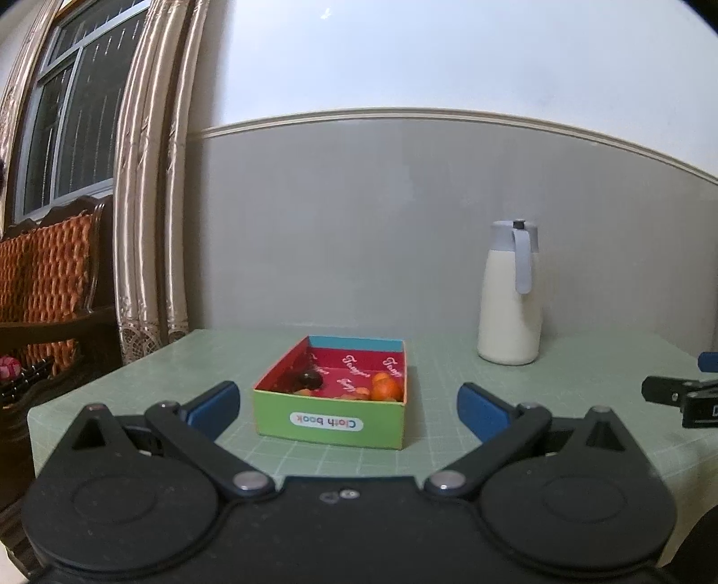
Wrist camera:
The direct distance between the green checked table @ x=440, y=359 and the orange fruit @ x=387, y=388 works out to 9.7 inches.
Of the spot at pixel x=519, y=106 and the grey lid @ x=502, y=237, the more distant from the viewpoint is the spot at pixel x=519, y=106.
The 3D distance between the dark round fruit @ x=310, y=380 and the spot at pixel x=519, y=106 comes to 32.0 inches.
